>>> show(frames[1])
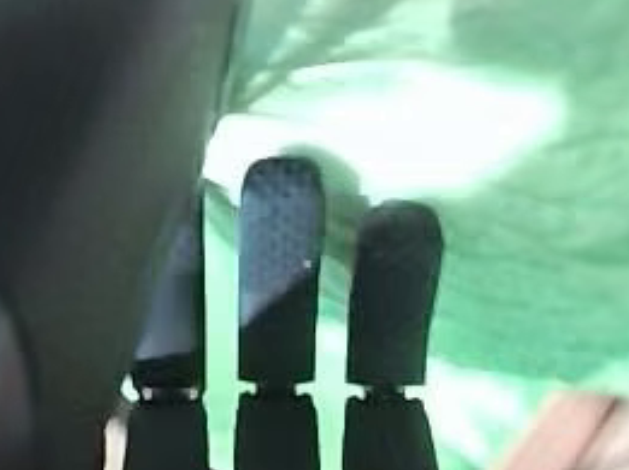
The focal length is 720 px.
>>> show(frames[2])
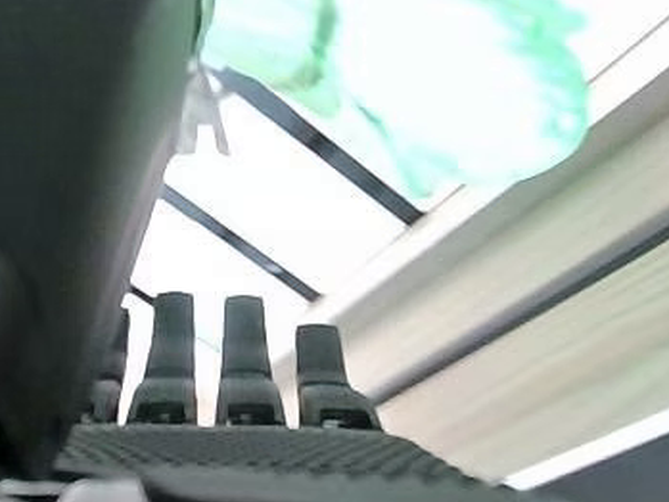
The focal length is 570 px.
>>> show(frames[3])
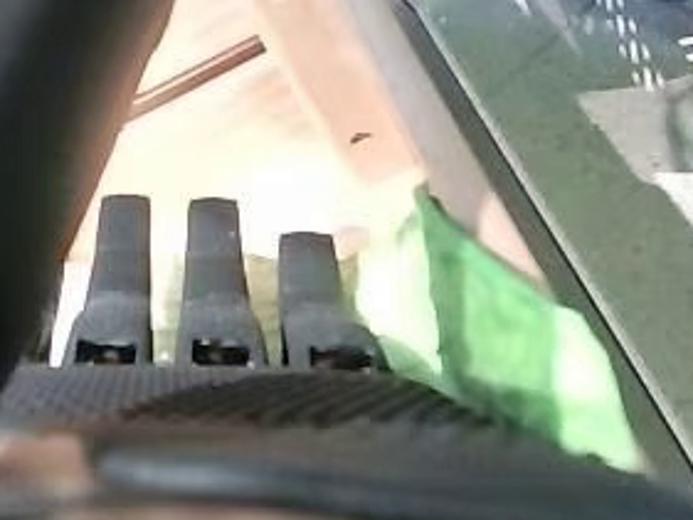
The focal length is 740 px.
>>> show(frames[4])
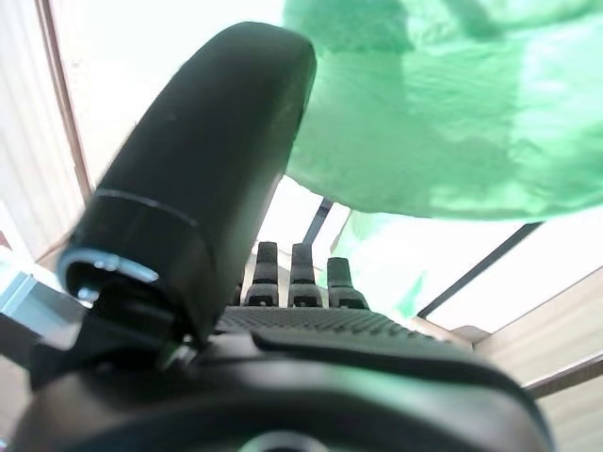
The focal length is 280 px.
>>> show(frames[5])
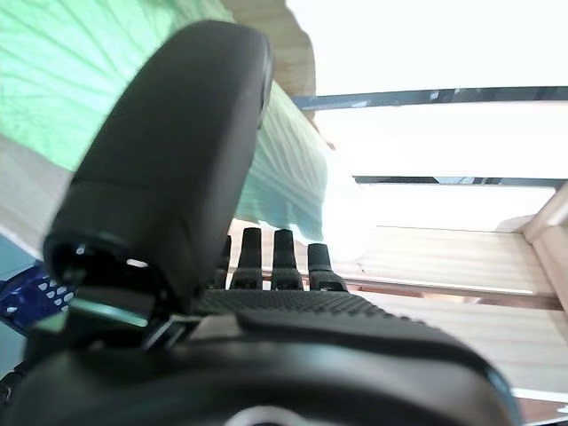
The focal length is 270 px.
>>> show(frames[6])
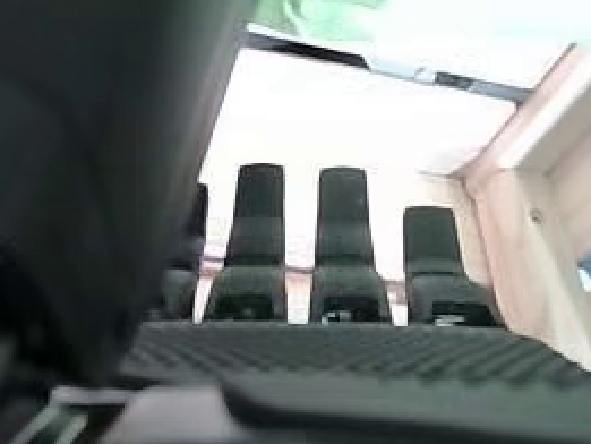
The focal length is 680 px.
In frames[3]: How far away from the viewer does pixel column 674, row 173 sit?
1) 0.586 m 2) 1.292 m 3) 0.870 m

1

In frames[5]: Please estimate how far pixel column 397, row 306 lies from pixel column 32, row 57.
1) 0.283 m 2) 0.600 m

1

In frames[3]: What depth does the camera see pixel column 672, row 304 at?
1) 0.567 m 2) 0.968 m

1

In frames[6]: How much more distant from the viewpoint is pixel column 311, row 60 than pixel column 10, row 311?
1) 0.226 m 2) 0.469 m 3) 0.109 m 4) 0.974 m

1

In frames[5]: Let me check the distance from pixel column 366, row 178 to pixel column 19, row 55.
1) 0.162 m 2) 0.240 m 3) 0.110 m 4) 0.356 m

2

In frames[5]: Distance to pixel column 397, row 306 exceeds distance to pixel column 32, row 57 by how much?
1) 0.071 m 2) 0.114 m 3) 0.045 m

2

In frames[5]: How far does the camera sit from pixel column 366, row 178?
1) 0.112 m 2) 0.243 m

2

